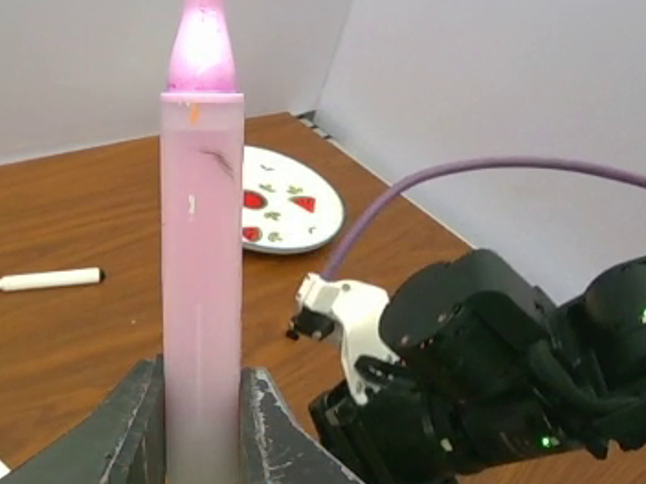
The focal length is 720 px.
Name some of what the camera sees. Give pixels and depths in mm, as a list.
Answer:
- pink pen [200, 257]: 122 mm

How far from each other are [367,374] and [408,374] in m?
0.024

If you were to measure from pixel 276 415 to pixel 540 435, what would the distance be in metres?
0.297

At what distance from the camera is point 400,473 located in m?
0.425

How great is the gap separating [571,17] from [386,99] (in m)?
0.277

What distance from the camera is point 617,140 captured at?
0.826 m

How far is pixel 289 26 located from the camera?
959 mm

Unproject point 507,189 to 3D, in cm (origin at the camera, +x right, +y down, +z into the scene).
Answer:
(22.9, -6.5, 93.3)

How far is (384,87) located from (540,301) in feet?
2.268

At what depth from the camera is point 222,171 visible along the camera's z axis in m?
0.120

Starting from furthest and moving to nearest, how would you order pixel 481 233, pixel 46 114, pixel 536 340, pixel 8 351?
pixel 481 233 → pixel 46 114 → pixel 8 351 → pixel 536 340

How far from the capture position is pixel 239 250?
12.7 centimetres

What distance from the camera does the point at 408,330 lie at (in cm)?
35.9

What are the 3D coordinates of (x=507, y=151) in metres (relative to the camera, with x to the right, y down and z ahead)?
(0.226, -0.112, 0.920)

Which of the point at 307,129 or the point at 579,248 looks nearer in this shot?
the point at 579,248

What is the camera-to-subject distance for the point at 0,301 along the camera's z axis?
1.940 ft

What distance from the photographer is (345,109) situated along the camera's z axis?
1.082m

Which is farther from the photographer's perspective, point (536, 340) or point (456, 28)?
point (456, 28)
